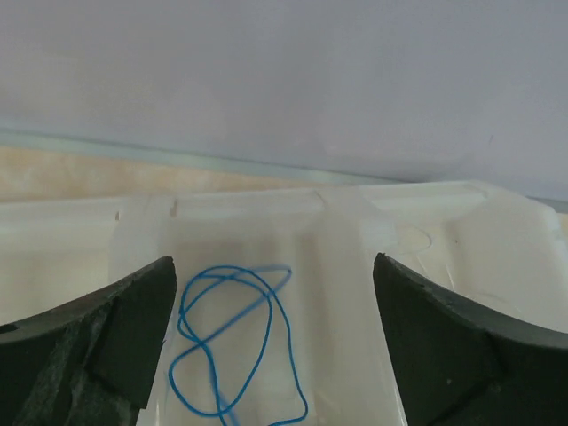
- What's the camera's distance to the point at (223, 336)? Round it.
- About 9 inches.
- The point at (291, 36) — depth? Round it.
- About 6 inches.
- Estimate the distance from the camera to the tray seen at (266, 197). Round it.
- About 8 inches.
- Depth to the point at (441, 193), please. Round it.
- About 10 inches.
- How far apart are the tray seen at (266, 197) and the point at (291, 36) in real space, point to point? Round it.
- About 4 inches.
